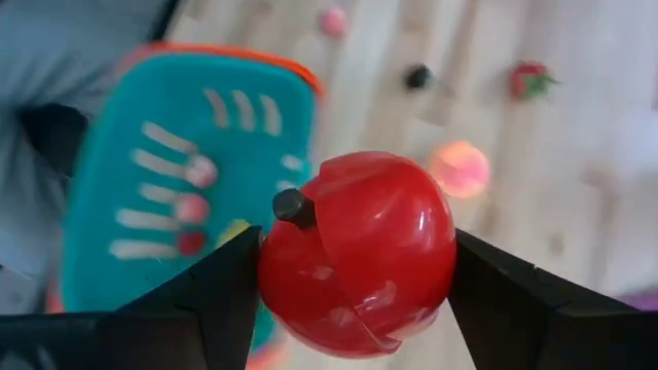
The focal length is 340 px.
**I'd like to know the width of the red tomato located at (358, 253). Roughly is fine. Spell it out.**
six centimetres

